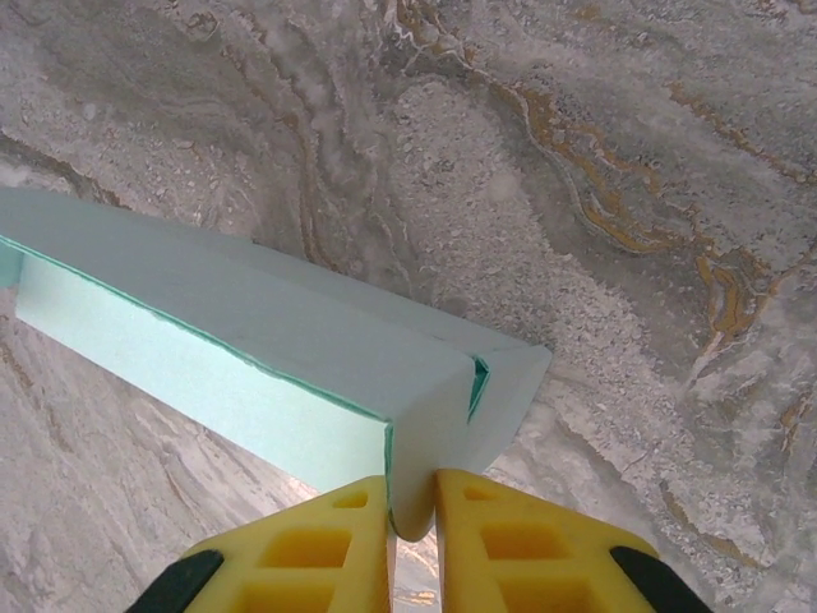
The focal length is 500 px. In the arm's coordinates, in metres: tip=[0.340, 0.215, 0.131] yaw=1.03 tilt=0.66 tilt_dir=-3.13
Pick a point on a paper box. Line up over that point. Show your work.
Paper box: pixel (336, 377)
Spot straight below the gripper: (415, 495)
Error right in the picture ≈ -0.009 m
Error up in the picture ≈ 0.023 m
Picture right, in the arm's axes = (cos(yaw), sin(yaw)) = (cos(1.03), sin(1.03)) = (0.515, 0.857)
Picture up, in the arm's axes = (-sin(yaw), cos(yaw)) = (-0.857, 0.515)
Move = error right · picture right + error up · picture up = -0.009 · (0.515, 0.857) + 0.023 · (-0.857, 0.515) = (-0.024, 0.004) m
Target = tip + move = (0.340, 0.215) + (-0.024, 0.004) = (0.316, 0.219) m
Distance to move = √((-0.024)² + 0.004²) = 0.024 m
Lined up to begin with (within 0.02 m)? 0.024 ≥ 0.02, so no
